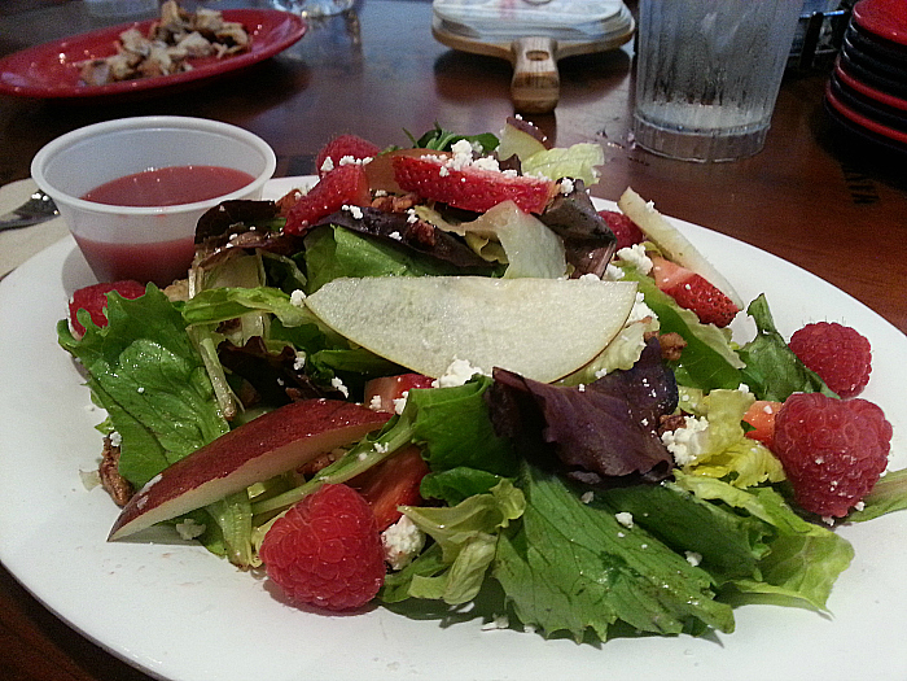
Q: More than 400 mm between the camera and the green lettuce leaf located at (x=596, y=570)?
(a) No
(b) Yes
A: (a)
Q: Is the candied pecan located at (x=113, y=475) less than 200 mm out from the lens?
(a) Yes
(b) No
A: (b)
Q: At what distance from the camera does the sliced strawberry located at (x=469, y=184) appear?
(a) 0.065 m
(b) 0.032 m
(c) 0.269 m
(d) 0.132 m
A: (c)
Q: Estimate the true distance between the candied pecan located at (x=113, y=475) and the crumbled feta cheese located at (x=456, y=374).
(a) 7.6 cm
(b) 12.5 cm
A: (a)
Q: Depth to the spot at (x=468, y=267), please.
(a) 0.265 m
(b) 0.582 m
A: (a)
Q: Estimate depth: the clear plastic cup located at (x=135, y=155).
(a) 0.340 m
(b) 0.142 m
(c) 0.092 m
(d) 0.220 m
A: (a)
